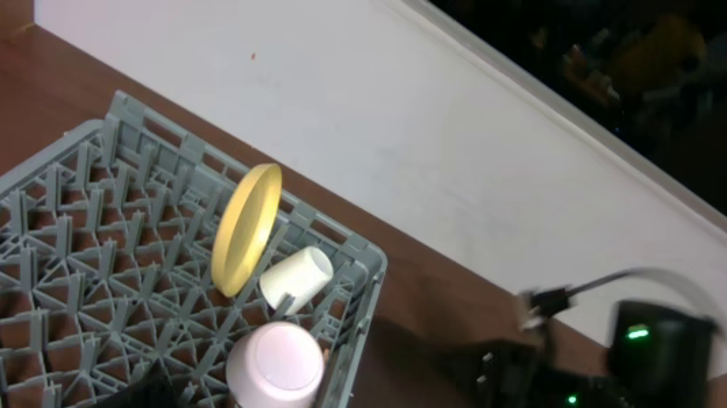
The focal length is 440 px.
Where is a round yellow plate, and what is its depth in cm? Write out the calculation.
Position in the image: (252, 206)
Edge pixels: (220, 291), (271, 163)
Size in pixels = sqrt((271 - 220)^2 + (291 - 163)^2) = 138 px
Physical size ≈ 16.9 cm
Distance = focal length * physical size / size in pixels = 440 * 16.9 / 138 = 53.9 cm
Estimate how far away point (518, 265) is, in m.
0.931
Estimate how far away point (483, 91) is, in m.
0.700
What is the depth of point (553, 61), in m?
0.806
